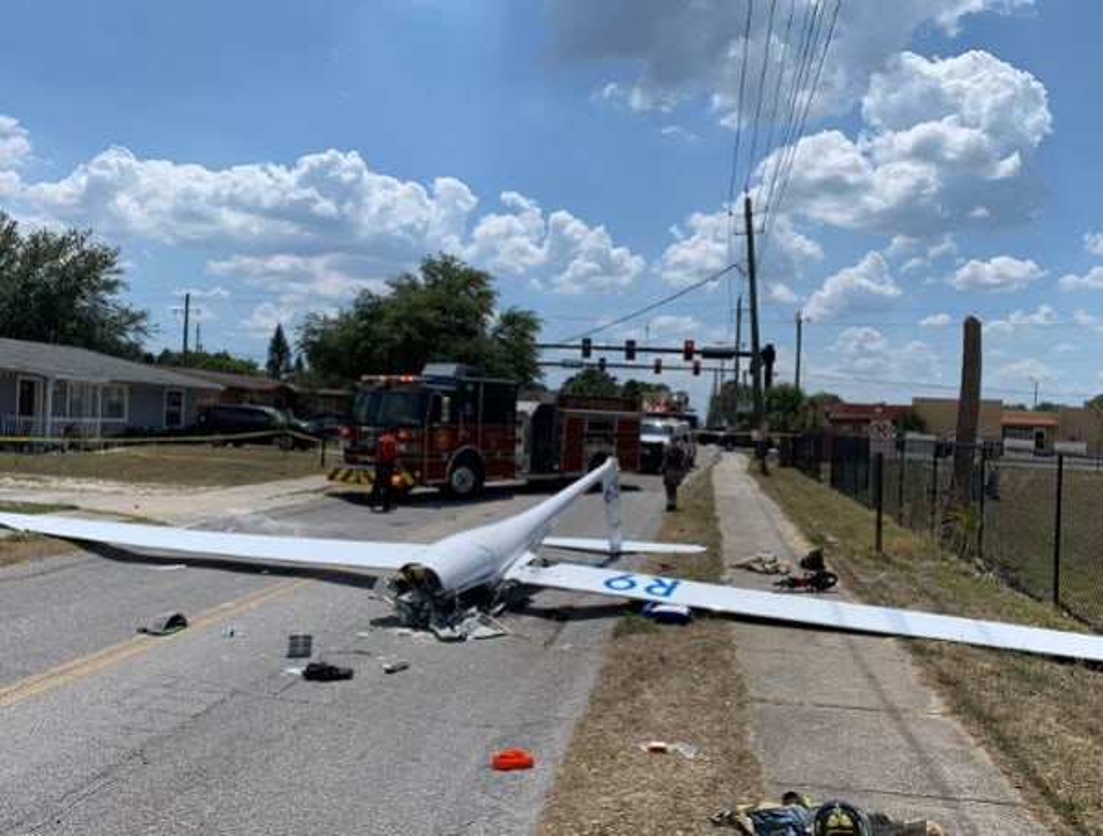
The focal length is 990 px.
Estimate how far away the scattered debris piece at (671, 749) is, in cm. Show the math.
Endpoints: (639, 745), (698, 754)
True size ≈ 34.1 cm
Size in pixels = √((698 − 639)² + (754 − 745)²) = 60 px
Depth = focal length × true size ÷ size in pixels = 990 × 34.1 ÷ 60 = 562.6 cm
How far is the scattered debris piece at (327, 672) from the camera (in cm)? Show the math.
Endpoints: (302, 671), (354, 671)
True size ≈ 36.8 cm
Size in pixels = 354 − 302 = 52 px
Depth = focal length × true size ÷ size in pixels = 990 × 36.8 ÷ 52 = 700.6 cm
